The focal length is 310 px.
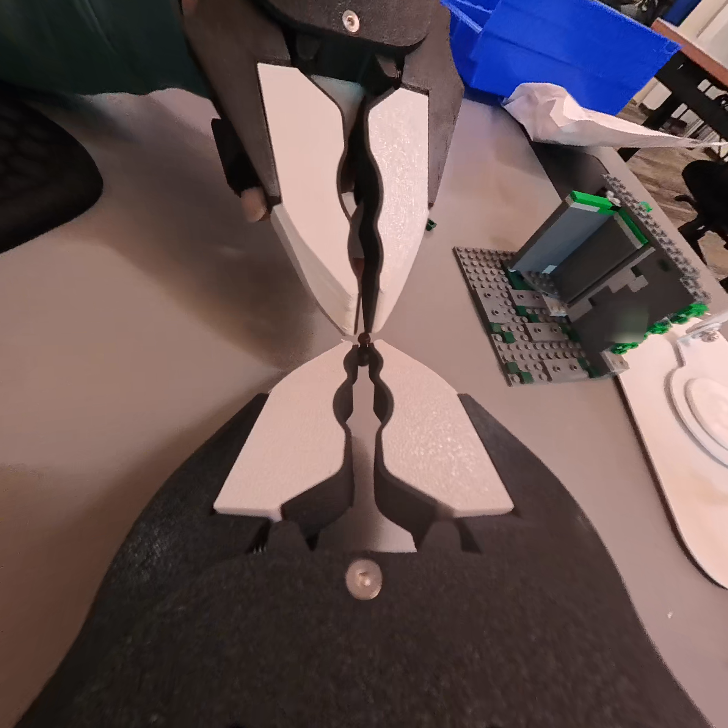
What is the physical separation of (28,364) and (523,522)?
0.657 feet

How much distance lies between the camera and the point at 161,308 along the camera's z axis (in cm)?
16.6

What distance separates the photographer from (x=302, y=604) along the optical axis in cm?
4.6

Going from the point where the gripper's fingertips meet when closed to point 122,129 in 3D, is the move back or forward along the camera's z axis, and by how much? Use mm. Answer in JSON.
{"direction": "forward", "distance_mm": 77}

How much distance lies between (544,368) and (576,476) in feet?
0.24

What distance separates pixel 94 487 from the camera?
0.12m

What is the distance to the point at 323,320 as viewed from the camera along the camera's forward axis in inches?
7.53

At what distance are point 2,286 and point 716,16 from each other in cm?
573.5

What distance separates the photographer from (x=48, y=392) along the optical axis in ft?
0.44

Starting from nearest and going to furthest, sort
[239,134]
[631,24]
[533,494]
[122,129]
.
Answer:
1. [533,494]
2. [239,134]
3. [122,129]
4. [631,24]

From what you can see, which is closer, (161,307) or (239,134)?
(239,134)

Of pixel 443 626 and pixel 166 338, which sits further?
pixel 166 338

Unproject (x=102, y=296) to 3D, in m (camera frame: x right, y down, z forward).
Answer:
(-0.137, -0.035, 0.160)

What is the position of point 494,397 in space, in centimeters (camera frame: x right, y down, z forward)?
(8.5, 2.2, 19.9)

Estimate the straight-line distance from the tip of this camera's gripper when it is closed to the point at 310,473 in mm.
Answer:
82

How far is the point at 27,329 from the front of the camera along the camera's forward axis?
0.14m

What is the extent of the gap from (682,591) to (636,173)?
3.70 meters

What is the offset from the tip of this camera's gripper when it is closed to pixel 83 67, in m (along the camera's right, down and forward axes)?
(-0.153, -0.153, 0.022)

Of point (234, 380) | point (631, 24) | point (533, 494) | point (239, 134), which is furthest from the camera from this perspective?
point (631, 24)

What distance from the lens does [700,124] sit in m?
3.37

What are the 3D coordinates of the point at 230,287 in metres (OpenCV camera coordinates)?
(-0.080, -0.046, 0.184)

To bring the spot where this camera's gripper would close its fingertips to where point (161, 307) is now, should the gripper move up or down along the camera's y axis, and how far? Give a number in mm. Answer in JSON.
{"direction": "up", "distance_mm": 22}

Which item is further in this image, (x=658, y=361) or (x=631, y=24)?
(x=631, y=24)

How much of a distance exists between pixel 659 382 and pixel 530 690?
11.81 inches

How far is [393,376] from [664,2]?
4.21m

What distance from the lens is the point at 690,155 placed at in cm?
336.1

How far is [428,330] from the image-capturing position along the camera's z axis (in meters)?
0.21
